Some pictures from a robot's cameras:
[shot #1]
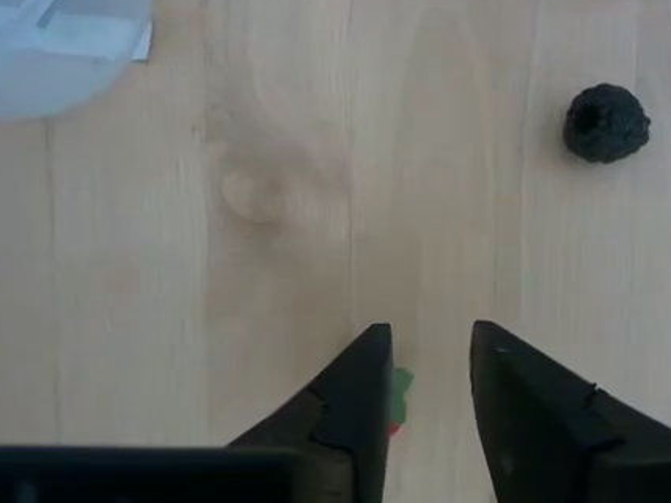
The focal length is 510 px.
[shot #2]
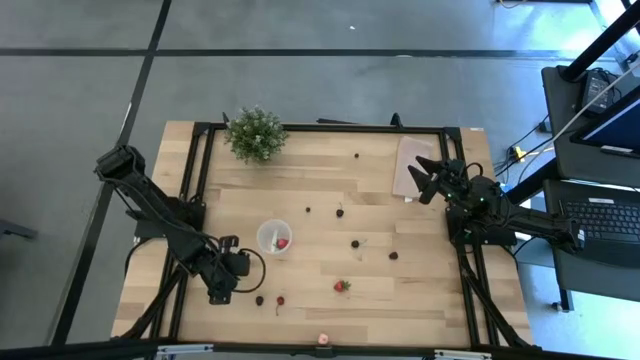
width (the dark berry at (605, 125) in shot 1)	2.5 centimeters
